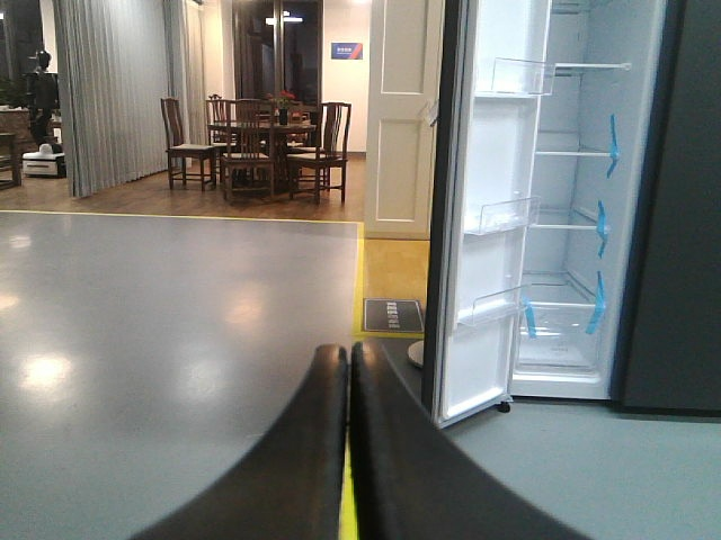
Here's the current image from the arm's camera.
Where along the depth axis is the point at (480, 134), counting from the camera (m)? 1.53
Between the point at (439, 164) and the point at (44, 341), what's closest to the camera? point at (439, 164)
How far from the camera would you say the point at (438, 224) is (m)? 1.55
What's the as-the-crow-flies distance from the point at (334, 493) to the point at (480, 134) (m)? 1.55
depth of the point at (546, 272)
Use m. 2.33
